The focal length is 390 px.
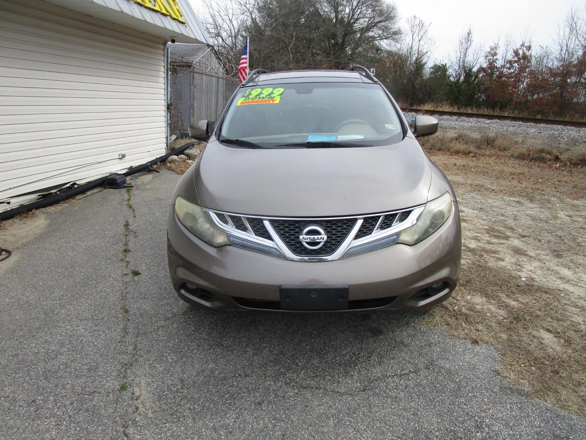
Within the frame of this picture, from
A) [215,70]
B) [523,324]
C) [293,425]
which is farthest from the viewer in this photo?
[215,70]

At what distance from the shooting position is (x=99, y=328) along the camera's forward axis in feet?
8.87

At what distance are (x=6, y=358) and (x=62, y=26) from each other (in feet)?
18.5

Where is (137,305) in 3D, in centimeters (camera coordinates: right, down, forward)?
(-119, 66, 300)

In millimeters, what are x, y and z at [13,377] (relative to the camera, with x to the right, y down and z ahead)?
(-1580, 892, 2215)

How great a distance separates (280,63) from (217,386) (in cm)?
2726

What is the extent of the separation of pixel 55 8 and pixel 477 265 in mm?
6780

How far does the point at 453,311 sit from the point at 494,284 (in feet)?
2.19

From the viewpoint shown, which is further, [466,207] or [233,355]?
[466,207]

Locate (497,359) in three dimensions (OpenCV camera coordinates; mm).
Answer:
(1253, 854, 2400)

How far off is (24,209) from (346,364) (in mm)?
4874

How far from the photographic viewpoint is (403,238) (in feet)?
7.18

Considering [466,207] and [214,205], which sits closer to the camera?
[214,205]

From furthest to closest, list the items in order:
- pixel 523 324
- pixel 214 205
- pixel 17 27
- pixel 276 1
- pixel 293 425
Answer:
pixel 276 1 > pixel 17 27 > pixel 523 324 > pixel 214 205 > pixel 293 425

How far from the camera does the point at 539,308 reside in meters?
2.98

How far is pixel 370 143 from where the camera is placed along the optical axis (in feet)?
9.56

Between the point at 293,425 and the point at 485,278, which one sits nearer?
the point at 293,425

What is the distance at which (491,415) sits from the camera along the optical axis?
1979 millimetres

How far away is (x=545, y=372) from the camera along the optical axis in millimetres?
2277

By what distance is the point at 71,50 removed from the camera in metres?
6.35

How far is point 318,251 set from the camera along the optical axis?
2.15 m

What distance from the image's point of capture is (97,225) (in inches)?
190

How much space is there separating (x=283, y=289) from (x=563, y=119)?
2170 centimetres
